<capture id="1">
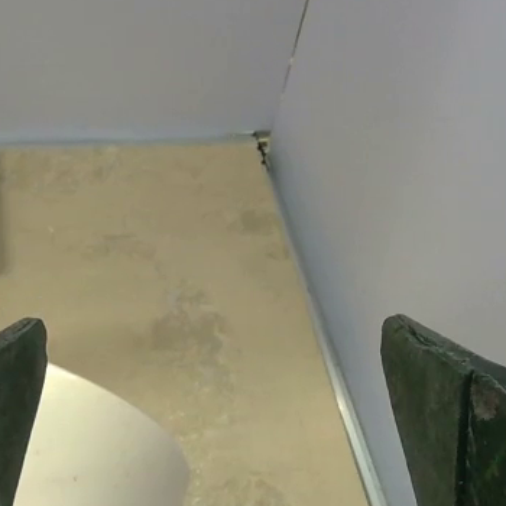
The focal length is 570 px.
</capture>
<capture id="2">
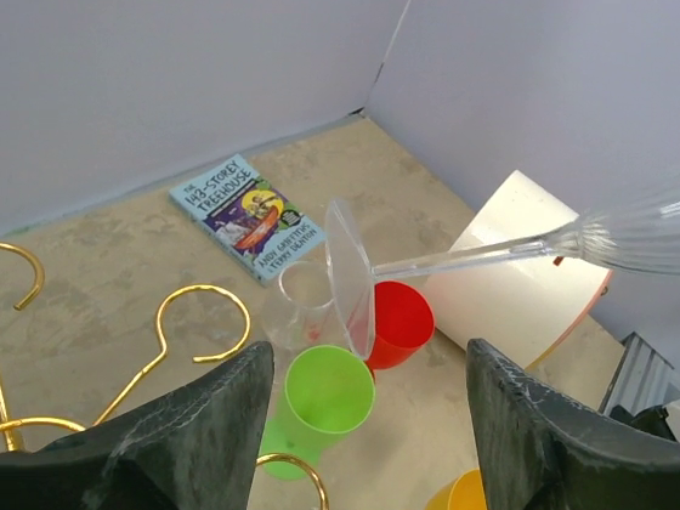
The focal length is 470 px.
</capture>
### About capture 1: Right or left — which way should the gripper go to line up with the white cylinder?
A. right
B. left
B. left

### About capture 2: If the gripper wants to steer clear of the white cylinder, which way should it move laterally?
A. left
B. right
A. left

